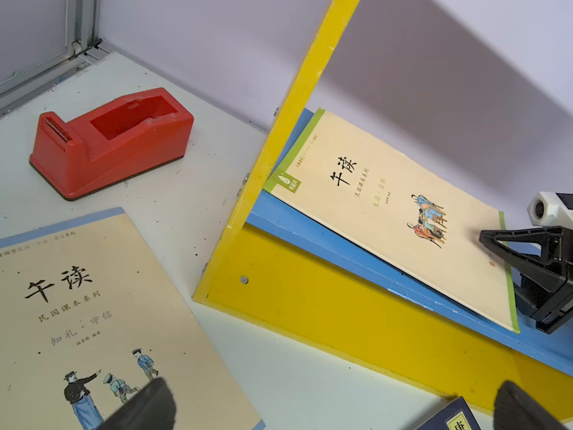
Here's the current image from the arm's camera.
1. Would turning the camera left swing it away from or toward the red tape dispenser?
Toward.
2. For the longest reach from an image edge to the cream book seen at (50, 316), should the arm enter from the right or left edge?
Right.
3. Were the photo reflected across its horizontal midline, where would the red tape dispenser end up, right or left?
Left.
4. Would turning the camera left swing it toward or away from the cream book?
Toward.
